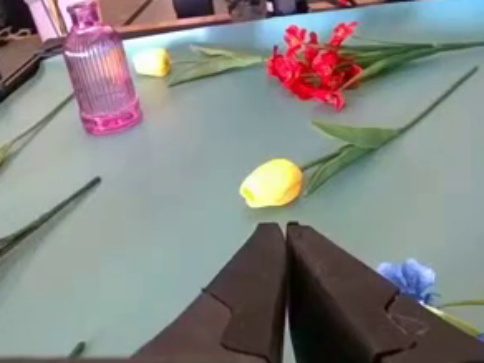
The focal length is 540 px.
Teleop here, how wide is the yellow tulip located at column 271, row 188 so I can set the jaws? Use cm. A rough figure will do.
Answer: Maybe 3 centimetres.
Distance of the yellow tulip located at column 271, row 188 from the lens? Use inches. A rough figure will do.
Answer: Roughly 15 inches.
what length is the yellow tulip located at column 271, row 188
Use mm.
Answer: About 46 millimetres, I think.
